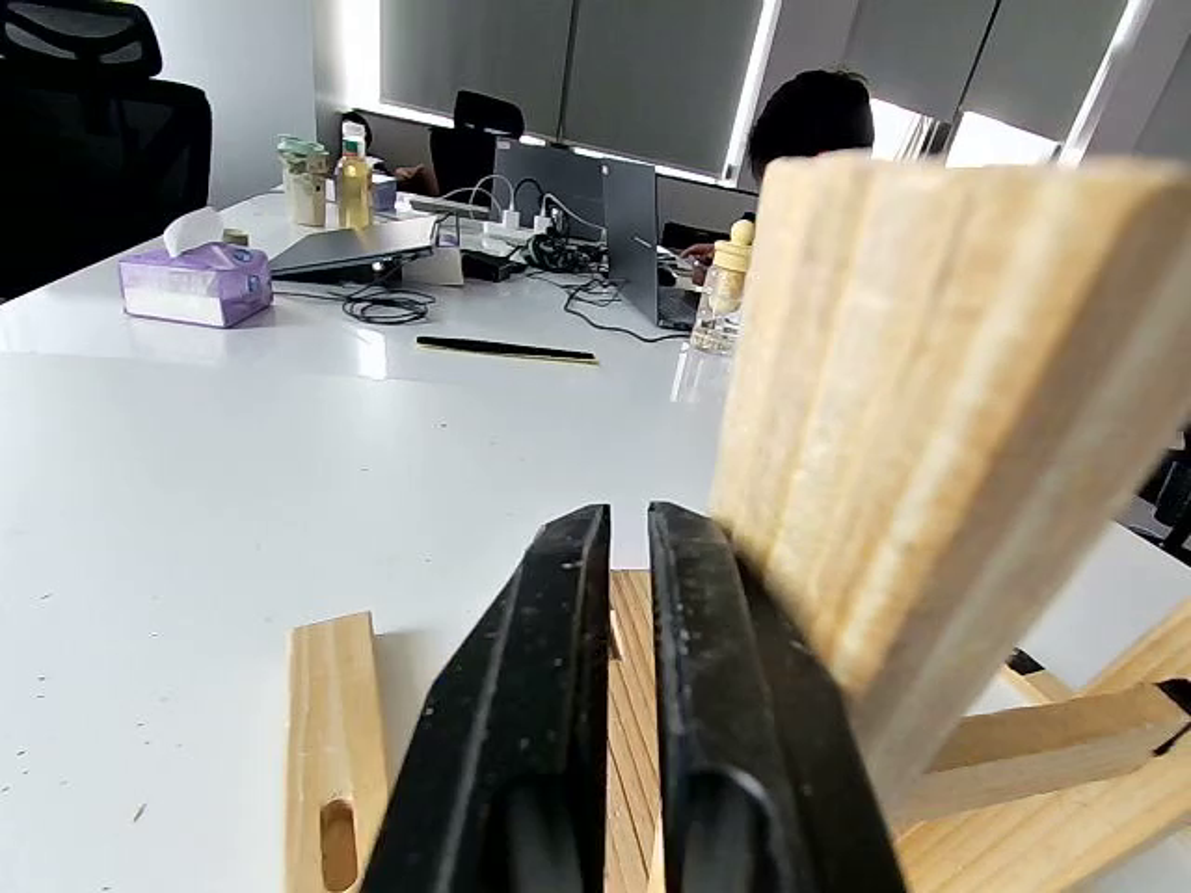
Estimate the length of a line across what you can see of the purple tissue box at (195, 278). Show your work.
Actual size: about 7.2 cm
Opposite edges: (195, 250), (195, 322)
Apparent size = 322 - 250 = 72 px
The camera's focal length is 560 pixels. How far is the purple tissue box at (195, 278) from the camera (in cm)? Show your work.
Distance = focal length * actual size / apparent size = 560 * 7.2 / 72 = 56.0 cm
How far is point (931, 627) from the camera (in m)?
0.064
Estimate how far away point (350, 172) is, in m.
1.045
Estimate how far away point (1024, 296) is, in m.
0.049
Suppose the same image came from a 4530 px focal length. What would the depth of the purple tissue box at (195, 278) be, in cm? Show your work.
Distance = focal length * actual size / apparent size = 4530 * 7.2 / 72 = 453.0 cm
